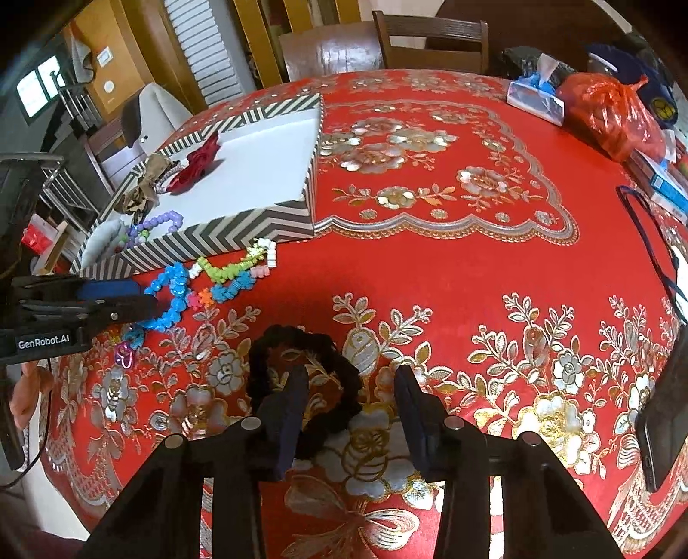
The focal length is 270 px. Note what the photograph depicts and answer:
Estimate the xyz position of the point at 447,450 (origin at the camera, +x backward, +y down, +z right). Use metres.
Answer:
(-0.067, 0.043, 0.030)

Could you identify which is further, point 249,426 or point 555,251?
point 555,251

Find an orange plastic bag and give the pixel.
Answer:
[611, 112]

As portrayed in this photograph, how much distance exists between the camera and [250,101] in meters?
0.408

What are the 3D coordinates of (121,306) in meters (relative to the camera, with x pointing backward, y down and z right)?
(-0.120, 0.001, -0.140)

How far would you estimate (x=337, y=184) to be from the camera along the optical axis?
0.209 meters

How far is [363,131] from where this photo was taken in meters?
0.252

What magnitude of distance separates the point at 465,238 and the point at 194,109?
125.0 cm

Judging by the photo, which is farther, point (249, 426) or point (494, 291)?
point (494, 291)

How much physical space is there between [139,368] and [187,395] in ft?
0.200

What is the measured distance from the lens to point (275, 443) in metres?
0.071

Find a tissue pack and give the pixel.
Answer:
[533, 95]

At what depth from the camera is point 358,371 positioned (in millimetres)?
129

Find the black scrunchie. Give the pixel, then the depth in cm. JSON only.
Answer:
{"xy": [343, 381], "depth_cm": 12.7}

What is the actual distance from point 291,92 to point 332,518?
602 millimetres

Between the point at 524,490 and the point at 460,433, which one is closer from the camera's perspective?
the point at 524,490

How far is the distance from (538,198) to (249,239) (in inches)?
9.55

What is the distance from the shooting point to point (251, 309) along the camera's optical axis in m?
0.163

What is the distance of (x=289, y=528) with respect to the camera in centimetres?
10.0

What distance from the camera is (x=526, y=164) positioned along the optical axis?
0.200 m

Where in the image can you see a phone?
(662, 434)
